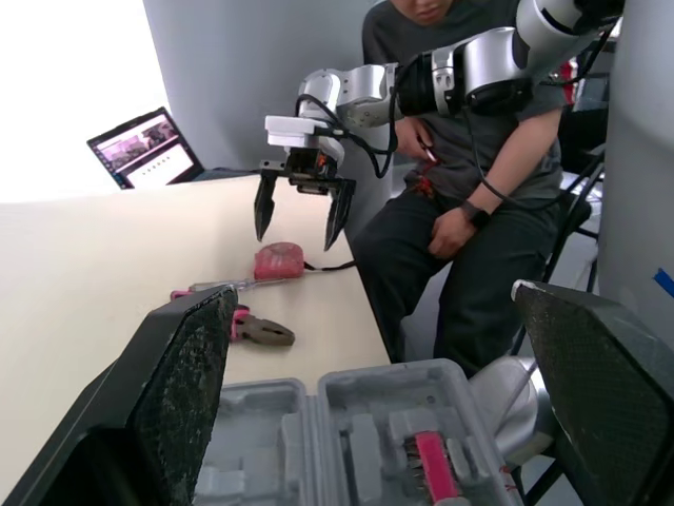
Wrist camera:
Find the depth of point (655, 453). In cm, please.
6.1
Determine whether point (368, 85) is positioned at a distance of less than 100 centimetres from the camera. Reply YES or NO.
YES
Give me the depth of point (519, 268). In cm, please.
85.1
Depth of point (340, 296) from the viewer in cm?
44.6
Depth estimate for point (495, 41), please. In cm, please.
36.9
